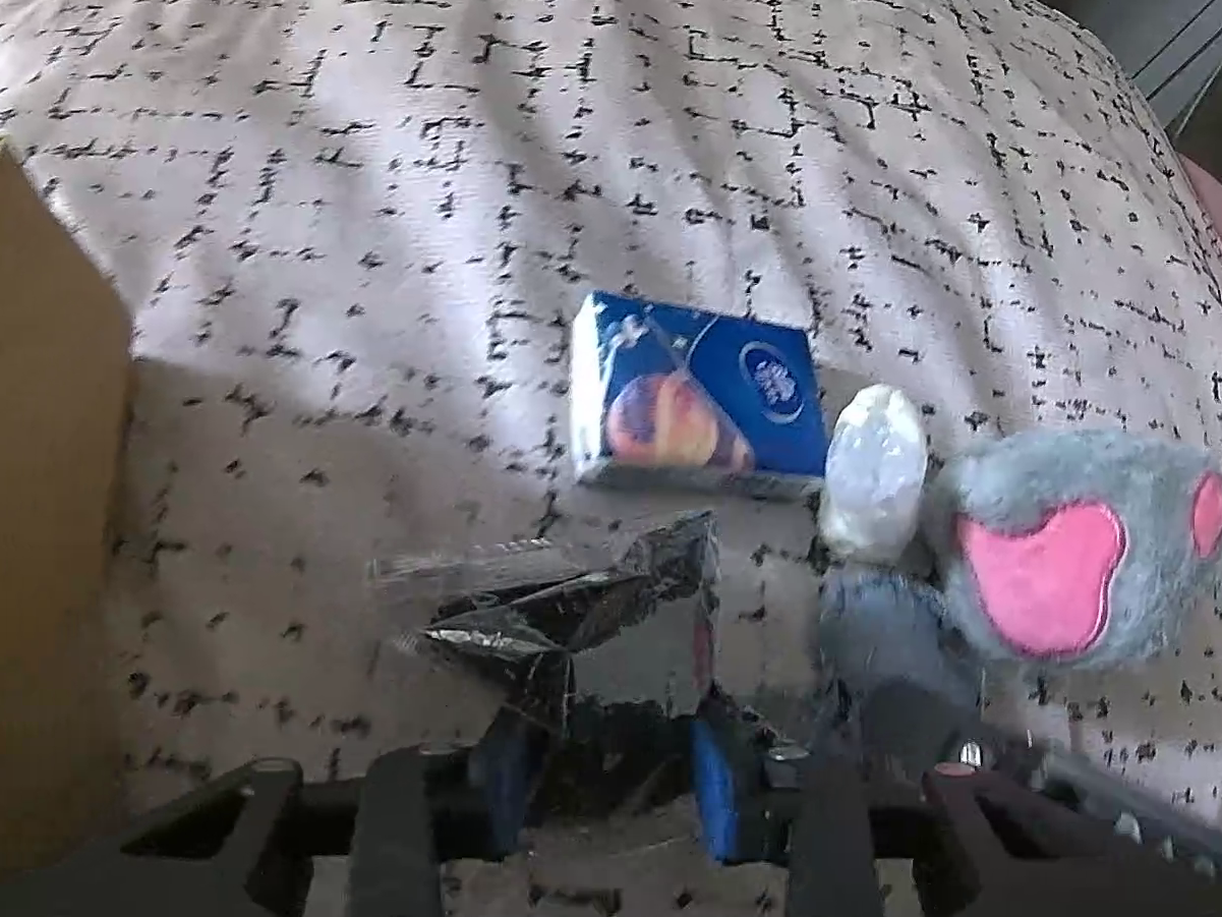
The blue tissue pack — how wide is it in reality?
1. 38 mm 2. 11 mm 3. 20 mm 4. 71 mm
4.
Say which is more distant from the camera: the blue tissue pack or the patterned bedspread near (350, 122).
1. the blue tissue pack 2. the patterned bedspread
2.
dist the blue tissue pack near (678, 398) to the patterned bedspread near (350, 122)?
1. 60 mm 2. 159 mm 3. 98 mm
2.
